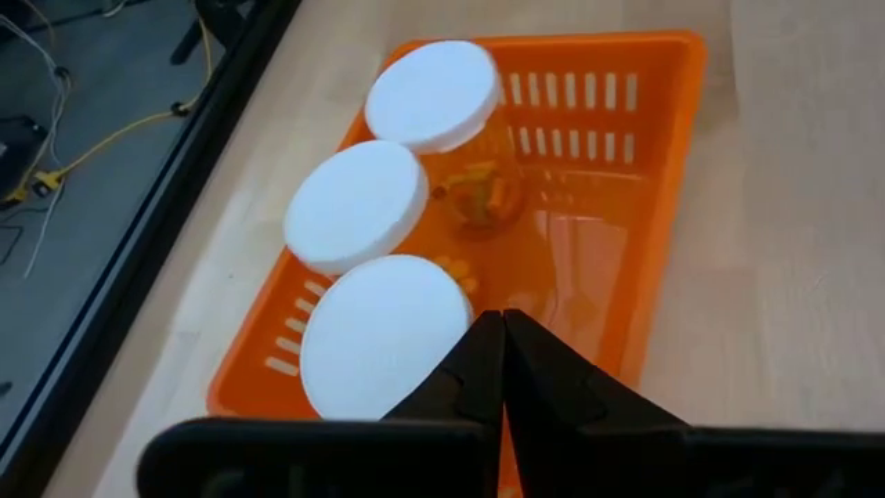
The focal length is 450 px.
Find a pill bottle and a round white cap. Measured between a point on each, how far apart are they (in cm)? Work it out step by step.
Pill bottle: at (434, 111), depth ≈ 14.5 cm
Round white cap: at (389, 323), depth ≈ 11.8 cm
Gap across the image ≈ 6.5 cm
Depth gap = 14.5 − 11.8 = 2.7 cm
Straight-line distance = √(gap across the image² + depth gap²) = √(6.5² + 2.7²) = 7.0 cm
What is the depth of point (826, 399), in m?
0.128
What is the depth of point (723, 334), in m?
0.144
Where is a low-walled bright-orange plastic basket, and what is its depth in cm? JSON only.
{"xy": [600, 89], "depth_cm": 16.3}
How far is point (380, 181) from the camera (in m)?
0.140
